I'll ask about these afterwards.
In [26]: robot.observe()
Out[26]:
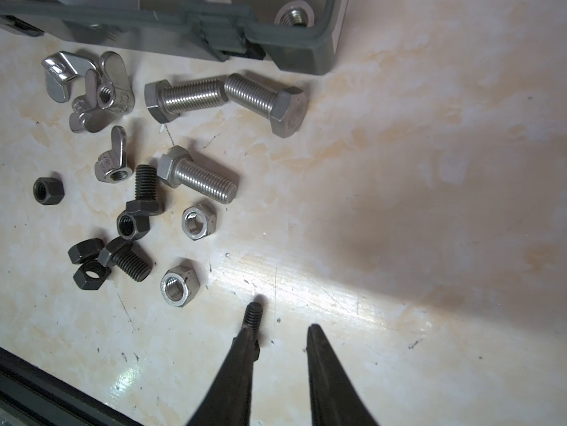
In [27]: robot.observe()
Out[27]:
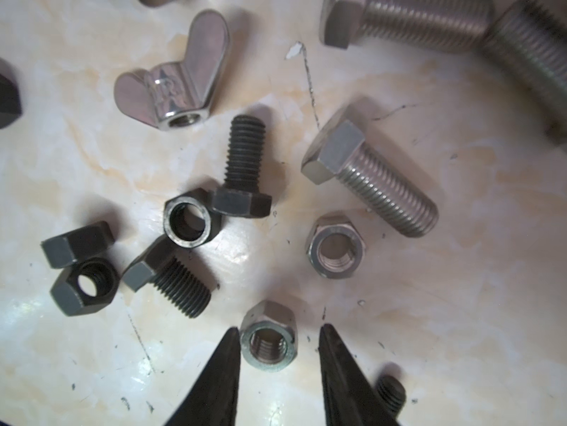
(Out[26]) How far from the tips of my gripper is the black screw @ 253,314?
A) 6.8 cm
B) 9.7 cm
A
